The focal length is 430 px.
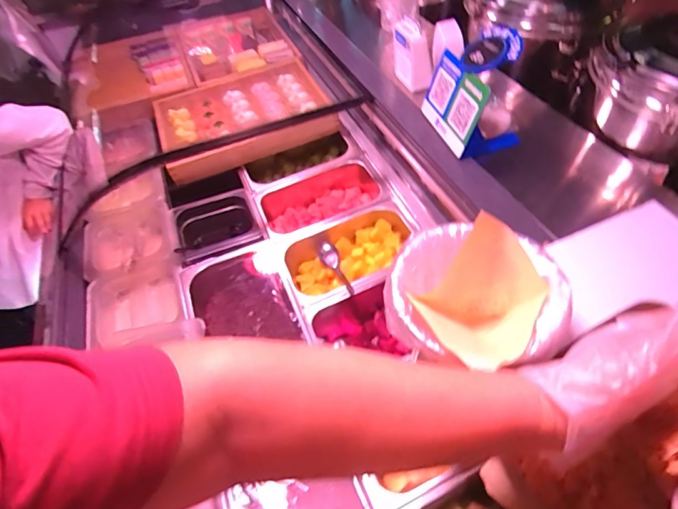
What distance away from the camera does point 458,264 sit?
409 mm

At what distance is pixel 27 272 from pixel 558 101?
1.263 metres

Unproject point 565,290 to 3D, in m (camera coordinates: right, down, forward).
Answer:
(0.209, 0.032, 0.383)

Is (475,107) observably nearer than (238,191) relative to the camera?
Yes

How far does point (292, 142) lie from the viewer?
0.997 meters

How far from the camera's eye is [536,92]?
3.208 feet

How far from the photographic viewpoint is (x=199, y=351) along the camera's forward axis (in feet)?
0.900

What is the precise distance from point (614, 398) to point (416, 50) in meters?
0.706

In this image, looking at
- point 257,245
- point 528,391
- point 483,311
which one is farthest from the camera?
point 257,245

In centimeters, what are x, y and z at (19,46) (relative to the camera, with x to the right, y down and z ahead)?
(-84.8, -55.7, 117.6)

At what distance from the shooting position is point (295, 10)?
1.539 meters

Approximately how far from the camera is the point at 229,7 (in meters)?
1.409

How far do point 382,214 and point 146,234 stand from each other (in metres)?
0.502

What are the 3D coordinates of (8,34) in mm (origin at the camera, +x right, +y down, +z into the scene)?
(-852, -574, 1143)

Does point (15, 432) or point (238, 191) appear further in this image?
point (238, 191)

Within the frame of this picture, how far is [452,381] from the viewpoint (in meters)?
0.300

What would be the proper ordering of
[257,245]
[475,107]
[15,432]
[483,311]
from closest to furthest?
[15,432], [483,311], [475,107], [257,245]

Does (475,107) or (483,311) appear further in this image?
(475,107)

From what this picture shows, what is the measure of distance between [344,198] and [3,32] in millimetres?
1001

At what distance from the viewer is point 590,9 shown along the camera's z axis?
85.6 centimetres

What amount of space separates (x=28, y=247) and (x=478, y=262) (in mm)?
980

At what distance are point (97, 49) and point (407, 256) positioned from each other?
1270 millimetres

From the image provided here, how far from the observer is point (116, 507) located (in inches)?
9.28
